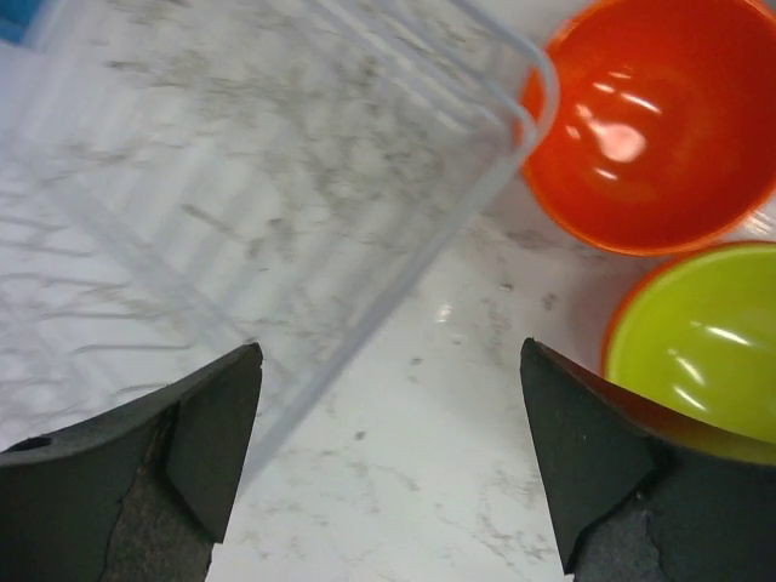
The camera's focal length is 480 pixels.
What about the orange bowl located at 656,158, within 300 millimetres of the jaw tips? yes
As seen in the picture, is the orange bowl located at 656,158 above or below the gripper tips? above
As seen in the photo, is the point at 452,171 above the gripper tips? yes
